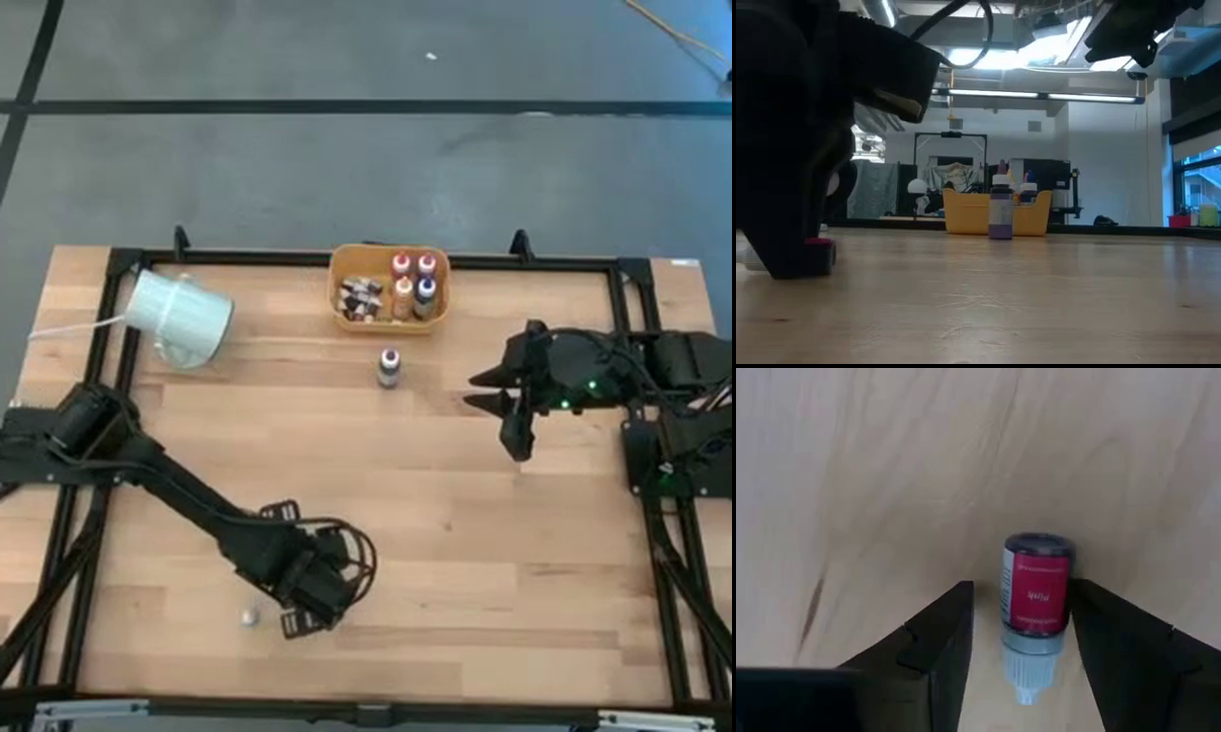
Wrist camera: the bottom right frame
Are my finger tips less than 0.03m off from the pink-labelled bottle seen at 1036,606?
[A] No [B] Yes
B

